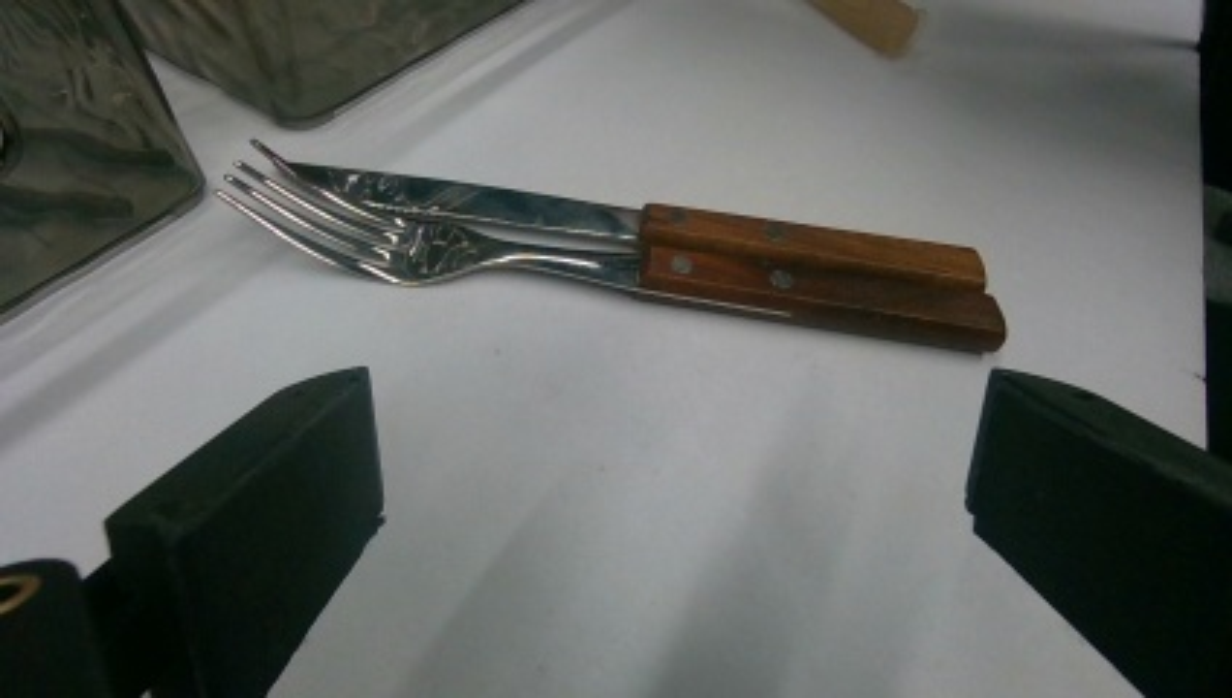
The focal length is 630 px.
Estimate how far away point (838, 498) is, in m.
0.14
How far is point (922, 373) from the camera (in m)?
0.17
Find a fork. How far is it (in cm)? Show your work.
Position in the image: (408, 251)
Edges: (234, 207), (1001, 342)
Size in the image = sqrt((1001 - 234)^2 + (342 - 207)^2) = 779 px
Actual size ≈ 19.9 cm
Depth = focal length * actual size / size in the image = 630 * 19.9 / 779 = 16.1 cm
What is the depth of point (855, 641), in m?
0.12
